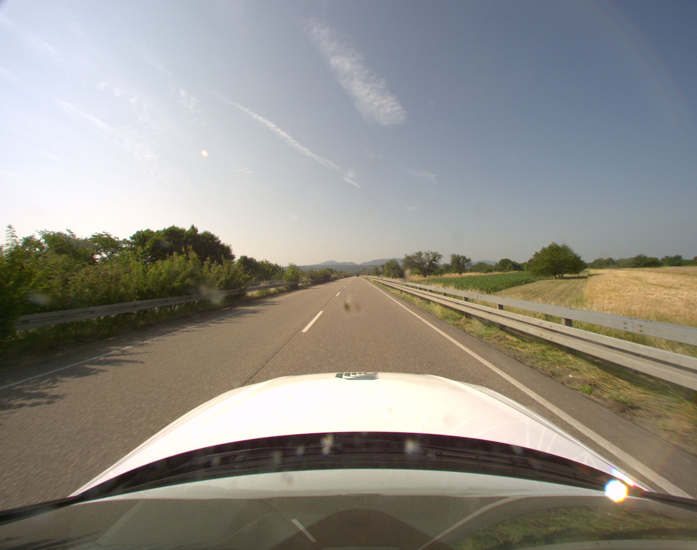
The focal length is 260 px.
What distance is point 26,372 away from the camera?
4331 millimetres

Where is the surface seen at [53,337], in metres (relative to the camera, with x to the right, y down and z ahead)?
(-6.96, 1.47, 6.05)

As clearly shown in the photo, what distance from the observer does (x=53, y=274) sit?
20.6ft

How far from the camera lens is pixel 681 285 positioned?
82.5 ft

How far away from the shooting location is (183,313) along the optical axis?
10188 mm

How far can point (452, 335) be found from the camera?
21.1 feet

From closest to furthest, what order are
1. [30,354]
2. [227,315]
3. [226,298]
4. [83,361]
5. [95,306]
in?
[83,361]
[30,354]
[95,306]
[227,315]
[226,298]

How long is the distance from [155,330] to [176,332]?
1.09 metres

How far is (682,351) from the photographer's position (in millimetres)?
2782

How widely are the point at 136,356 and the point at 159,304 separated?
4.84 m

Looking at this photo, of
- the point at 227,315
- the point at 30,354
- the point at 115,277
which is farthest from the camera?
the point at 227,315

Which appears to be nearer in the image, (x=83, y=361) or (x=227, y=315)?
(x=83, y=361)

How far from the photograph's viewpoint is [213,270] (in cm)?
1398

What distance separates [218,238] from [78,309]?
1717 inches

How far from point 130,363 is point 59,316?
10.9ft

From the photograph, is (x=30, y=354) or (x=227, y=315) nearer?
(x=30, y=354)

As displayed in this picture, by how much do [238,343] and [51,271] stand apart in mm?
4352

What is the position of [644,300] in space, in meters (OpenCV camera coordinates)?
(16.68, 1.50, 14.92)

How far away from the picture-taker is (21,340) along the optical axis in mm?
5288

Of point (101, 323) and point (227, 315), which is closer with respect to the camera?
point (101, 323)

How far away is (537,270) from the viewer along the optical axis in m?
63.2

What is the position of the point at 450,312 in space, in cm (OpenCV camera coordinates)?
(350, 137, 936)

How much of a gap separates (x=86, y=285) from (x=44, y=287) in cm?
125
